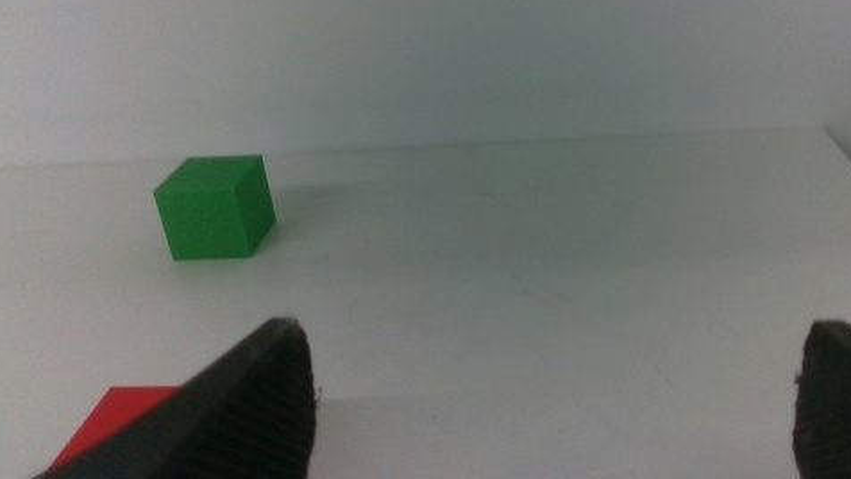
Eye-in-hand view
For a 4.9 inches opening, is the green cube narrow enough? Reply YES or NO. YES
What distance is the green cube from the camera at? In inches, please. Tell me briefly. The depth is 20.0 inches.
